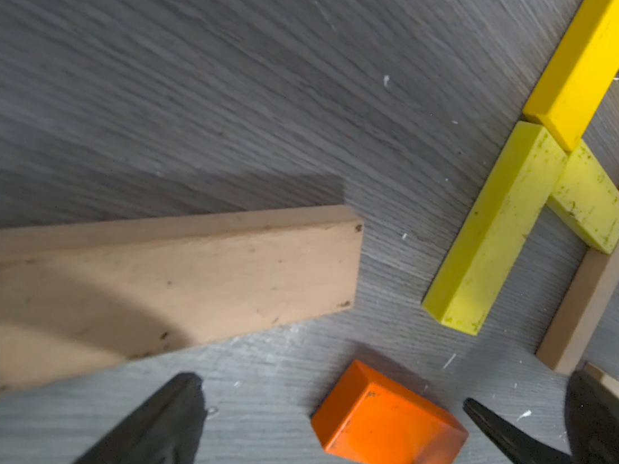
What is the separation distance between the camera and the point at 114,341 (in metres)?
0.100

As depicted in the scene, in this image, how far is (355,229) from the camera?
4.53 inches

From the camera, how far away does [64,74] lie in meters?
0.087

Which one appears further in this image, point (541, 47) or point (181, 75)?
point (541, 47)

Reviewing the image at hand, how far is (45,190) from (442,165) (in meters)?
0.121

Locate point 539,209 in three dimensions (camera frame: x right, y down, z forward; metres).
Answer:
(0.104, -0.009, 0.154)

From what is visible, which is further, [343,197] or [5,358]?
[343,197]

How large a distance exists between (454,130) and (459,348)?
0.352ft

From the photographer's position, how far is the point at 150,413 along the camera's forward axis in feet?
0.303

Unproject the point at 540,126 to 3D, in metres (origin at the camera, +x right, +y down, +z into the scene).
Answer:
(0.097, -0.041, 0.139)

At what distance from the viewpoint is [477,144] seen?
5.66 inches

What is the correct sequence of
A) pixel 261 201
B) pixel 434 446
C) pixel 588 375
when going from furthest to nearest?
pixel 434 446 → pixel 261 201 → pixel 588 375

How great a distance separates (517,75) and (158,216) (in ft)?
0.466

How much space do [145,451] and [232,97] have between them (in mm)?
77

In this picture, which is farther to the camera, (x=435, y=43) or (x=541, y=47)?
(x=541, y=47)

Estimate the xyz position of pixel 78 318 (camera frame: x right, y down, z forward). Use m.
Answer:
(-0.049, 0.017, 0.094)

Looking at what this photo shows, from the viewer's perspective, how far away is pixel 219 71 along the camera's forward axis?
0.320ft

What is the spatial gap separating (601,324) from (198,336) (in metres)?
0.301

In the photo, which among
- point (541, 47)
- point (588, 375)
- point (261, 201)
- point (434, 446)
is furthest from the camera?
point (434, 446)

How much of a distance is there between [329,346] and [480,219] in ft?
0.256

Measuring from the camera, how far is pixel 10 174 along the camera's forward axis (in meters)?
0.092

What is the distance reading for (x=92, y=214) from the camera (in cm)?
10.1

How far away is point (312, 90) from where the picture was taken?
109 millimetres
